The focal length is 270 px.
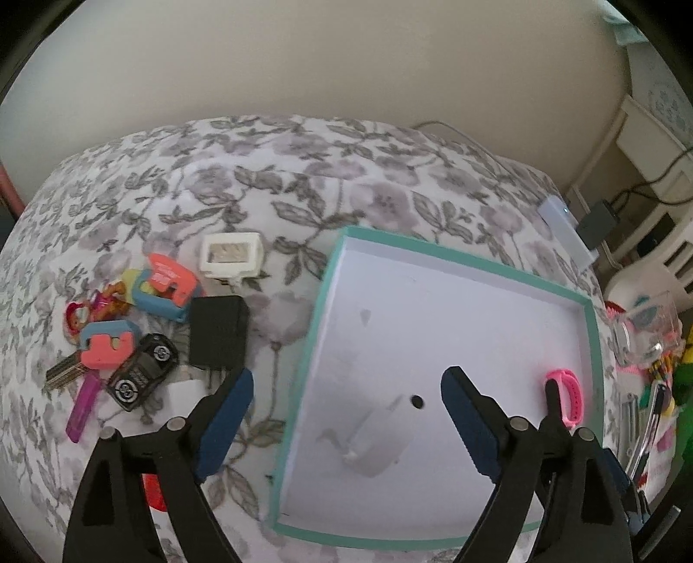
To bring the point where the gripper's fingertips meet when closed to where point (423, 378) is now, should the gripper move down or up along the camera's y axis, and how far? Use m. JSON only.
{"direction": "down", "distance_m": 0.027}

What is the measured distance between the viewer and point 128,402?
13.8 centimetres

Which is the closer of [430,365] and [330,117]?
[430,365]

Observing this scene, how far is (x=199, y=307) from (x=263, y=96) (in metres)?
0.402

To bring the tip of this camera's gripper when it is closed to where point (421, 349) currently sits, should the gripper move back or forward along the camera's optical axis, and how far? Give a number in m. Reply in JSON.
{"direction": "forward", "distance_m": 0.070}

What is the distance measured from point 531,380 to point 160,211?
43.3 cm

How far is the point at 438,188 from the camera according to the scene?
0.295 metres

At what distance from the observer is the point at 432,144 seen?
1.133 feet

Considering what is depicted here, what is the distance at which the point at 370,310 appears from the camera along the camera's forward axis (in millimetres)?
213

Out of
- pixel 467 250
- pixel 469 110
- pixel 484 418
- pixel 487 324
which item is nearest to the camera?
pixel 484 418

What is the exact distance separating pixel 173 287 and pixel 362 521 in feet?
0.775

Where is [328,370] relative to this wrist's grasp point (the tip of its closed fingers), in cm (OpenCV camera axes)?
(-1.2, 1.8, 5.8)

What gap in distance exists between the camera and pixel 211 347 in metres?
0.165

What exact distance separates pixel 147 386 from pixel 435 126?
52.3 centimetres

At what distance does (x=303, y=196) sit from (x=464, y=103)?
335mm

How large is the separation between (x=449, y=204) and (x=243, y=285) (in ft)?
0.785

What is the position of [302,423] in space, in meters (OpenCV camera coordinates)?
(-0.030, 0.088, 0.170)

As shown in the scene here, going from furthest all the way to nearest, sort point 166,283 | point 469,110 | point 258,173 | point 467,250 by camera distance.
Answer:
point 469,110
point 258,173
point 467,250
point 166,283

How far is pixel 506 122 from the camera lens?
334mm

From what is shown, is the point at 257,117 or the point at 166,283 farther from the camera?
the point at 257,117

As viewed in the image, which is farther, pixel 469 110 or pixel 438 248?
pixel 469 110

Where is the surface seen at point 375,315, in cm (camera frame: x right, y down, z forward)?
(2.4, 1.4, 21.1)

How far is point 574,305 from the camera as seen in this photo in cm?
22.3

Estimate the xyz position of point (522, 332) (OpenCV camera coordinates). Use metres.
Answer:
(0.170, 0.034, 0.214)

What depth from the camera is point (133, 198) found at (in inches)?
10.27

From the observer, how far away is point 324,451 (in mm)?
162

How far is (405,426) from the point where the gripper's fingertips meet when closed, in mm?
51
